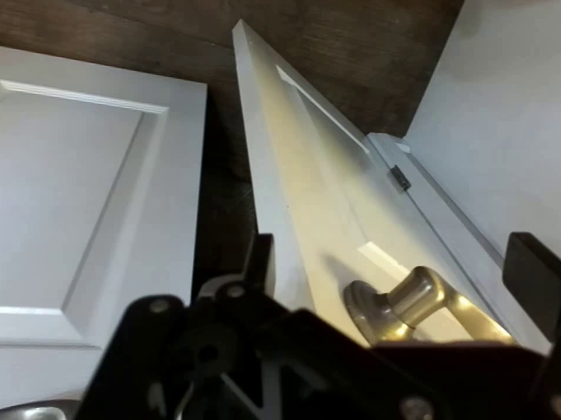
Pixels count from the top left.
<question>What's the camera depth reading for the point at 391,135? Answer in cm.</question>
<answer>127.6 cm, roughly.</answer>
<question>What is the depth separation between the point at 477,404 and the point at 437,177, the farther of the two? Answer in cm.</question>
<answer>About 99.7 cm further away.</answer>
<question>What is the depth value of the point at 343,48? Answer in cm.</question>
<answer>Estimated at 112.0 cm.</answer>
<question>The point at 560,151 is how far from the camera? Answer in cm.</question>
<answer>About 72.3 cm.</answer>
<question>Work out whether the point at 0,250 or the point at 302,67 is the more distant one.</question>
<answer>The point at 302,67 sits farther back.</answer>
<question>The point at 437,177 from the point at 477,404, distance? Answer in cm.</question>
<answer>It's about 106.9 cm.</answer>
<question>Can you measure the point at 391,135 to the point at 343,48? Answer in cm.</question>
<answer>They're about 30.3 cm apart.</answer>
